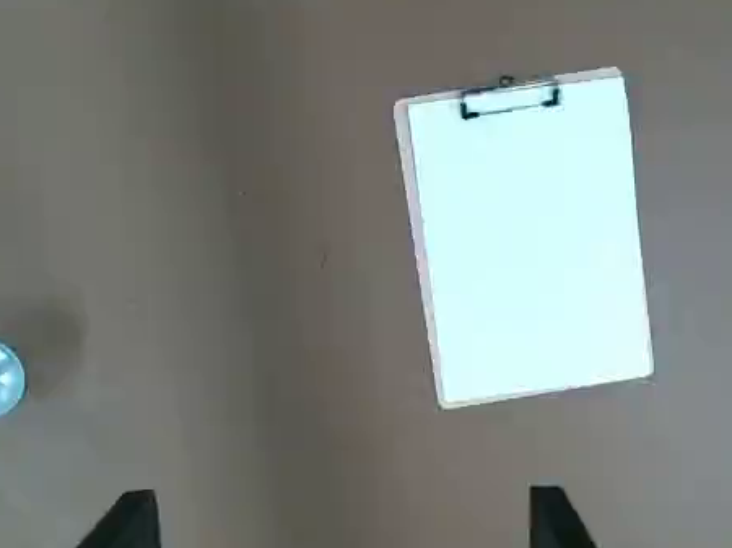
I need the width of the white clipboard. Report lengths in centimetres.

about 22.3cm

